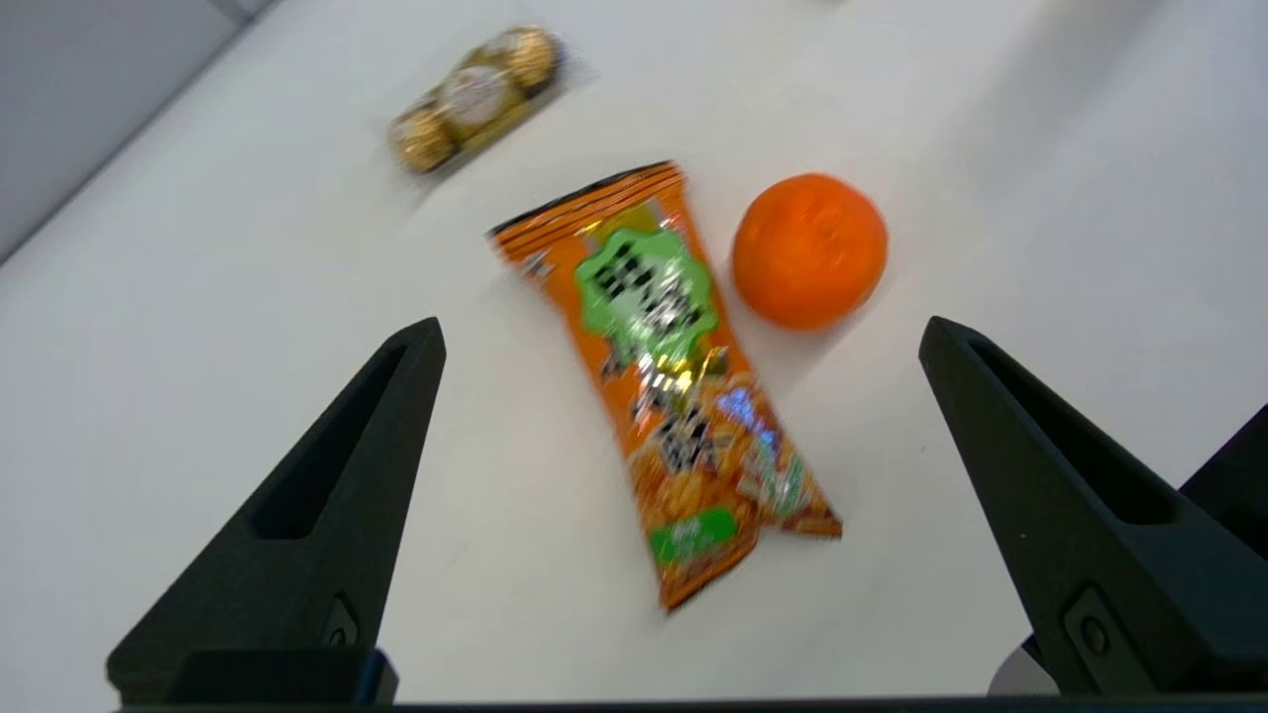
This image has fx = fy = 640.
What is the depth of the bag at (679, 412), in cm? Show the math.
Physical span ≈ 21.0 cm
Edge pixels: (578, 190), (745, 557)
Apparent span = sqrt((745 - 578)^2 + (557 - 190)^2) = 403 px
Distance from the camera = focal length * physical span / apparent span = 640 * 21.0 / 403 = 33.3 cm
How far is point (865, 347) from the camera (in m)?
0.352
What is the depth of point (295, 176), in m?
0.396
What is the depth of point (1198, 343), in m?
0.335
